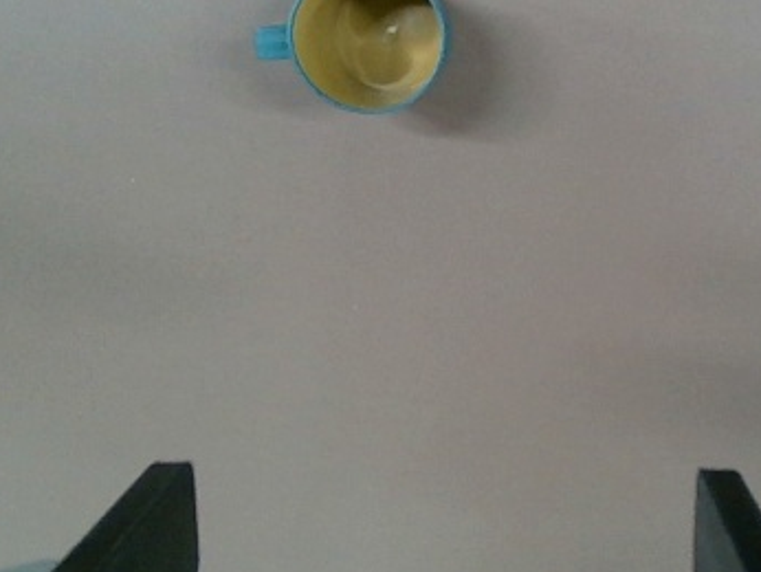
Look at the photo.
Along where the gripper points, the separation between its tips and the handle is thirty-five centimetres.
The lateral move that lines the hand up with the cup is eight centimetres left.
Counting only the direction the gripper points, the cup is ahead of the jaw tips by thirty-nine centimetres.
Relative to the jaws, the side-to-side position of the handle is thirteen centimetres left.
